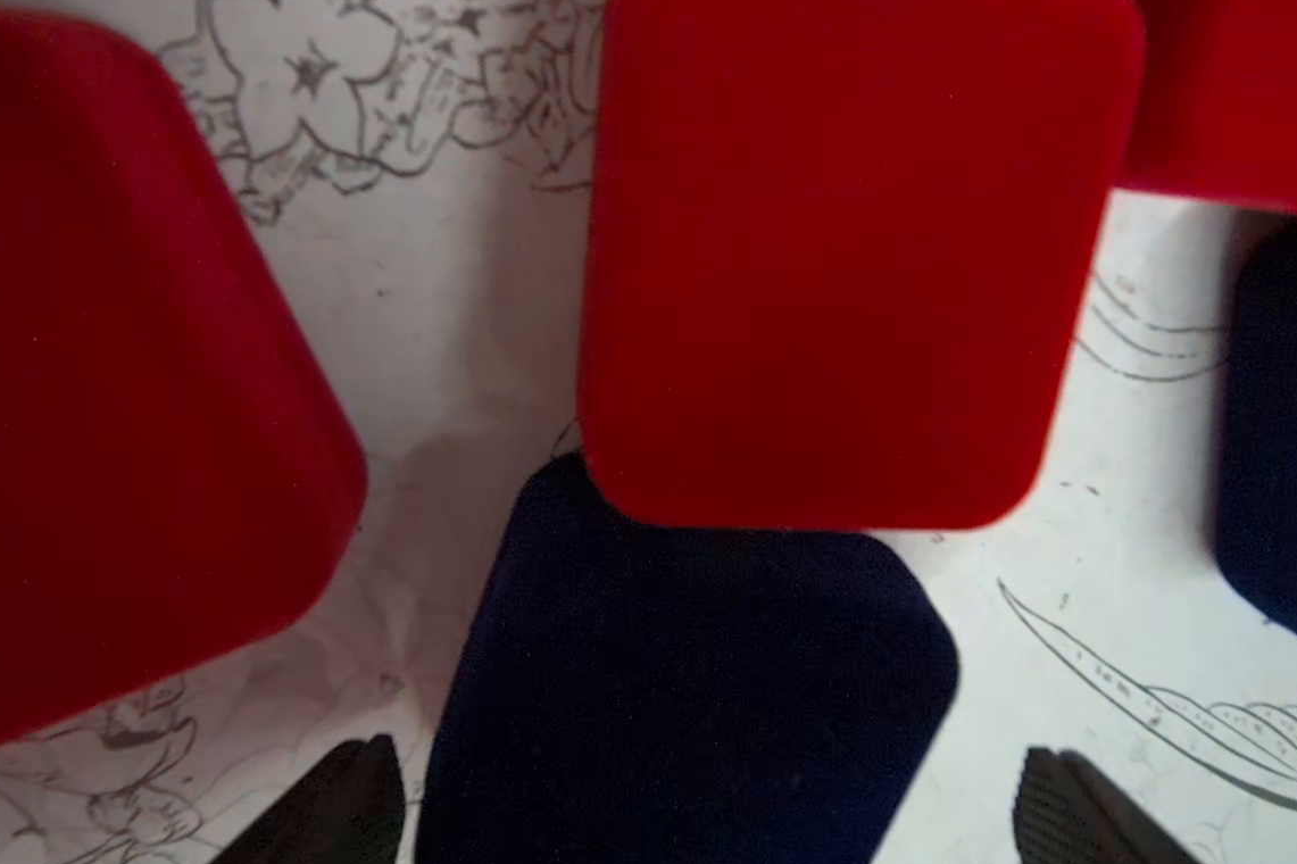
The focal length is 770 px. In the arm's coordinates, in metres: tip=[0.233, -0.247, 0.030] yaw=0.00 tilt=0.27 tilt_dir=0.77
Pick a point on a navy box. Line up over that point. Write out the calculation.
Navy box: at (686, 714)
Going straight down, the gripper lands at: (716, 788)
Offset right in the picture ≈ -0.004 m
Offset up in the picture ≈ 0.014 m
Picture right, in the arm's axes = (cos(yaw), sin(yaw)) = (cos(0.00), sin(0.00)) = (1.000, 0.000)
Picture up, in the arm's axes = (-sin(yaw), cos(yaw)) = (0.000, 1.000)
Move = offset right · picture right + offset up · picture up = -0.004 · (1.000, 0.000) + 0.014 · (0.000, 1.000) = (-0.004, 0.014) m
Goal = tip + move = (0.233, -0.247) + (-0.004, 0.014) = (0.229, -0.233) m
Length of the move = √((-0.004)² + 0.014²) = 0.015 m
Lined up before moving (within 0.02 m)? 0.015 < 0.02, so yes
